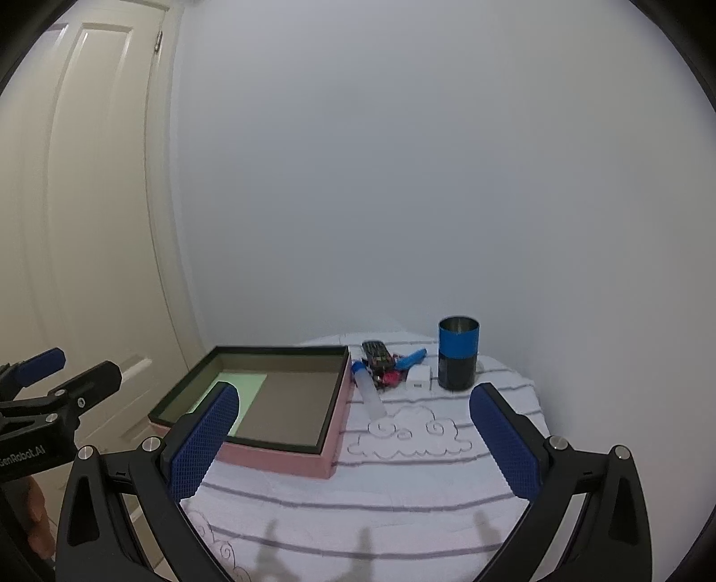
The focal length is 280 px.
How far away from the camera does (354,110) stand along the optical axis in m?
0.549

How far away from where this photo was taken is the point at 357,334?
2.307ft

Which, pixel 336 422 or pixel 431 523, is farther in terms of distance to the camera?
pixel 336 422

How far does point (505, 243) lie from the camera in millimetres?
545

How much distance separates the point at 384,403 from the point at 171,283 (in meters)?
0.829

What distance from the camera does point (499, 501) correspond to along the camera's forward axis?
207mm

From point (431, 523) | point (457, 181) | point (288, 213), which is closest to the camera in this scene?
point (431, 523)

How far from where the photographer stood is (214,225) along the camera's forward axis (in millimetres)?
752

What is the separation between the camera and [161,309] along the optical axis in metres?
0.821

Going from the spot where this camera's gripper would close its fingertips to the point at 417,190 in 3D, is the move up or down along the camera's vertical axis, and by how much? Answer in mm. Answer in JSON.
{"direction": "up", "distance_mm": 281}

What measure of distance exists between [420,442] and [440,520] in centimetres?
12.5

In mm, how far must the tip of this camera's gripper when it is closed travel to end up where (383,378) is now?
350

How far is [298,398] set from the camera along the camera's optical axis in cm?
44.3

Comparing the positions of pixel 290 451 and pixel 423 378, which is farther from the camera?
pixel 423 378

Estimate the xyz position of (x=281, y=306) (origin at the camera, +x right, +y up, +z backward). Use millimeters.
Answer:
(-190, -24, -766)

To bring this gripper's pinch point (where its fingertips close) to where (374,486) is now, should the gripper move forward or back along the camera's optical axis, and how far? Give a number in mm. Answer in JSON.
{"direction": "forward", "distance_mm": 134}

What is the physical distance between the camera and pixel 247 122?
0.624 m

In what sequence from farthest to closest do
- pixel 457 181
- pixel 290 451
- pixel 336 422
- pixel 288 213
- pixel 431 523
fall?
pixel 288 213
pixel 457 181
pixel 336 422
pixel 290 451
pixel 431 523

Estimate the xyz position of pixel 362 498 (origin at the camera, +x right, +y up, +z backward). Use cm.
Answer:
(1.6, -22.4, -24.7)

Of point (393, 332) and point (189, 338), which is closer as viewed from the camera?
point (393, 332)

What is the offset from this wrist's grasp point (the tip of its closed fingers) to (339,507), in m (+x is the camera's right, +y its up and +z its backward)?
(-0.011, -0.192, -0.108)

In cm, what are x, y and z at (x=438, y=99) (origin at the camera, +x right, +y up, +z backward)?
(20.8, 45.9, -48.6)

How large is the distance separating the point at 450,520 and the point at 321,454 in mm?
164

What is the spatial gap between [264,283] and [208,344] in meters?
0.379

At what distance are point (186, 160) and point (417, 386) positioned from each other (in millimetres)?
931

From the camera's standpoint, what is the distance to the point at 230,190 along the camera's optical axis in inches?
27.59

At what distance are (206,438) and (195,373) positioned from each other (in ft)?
1.608
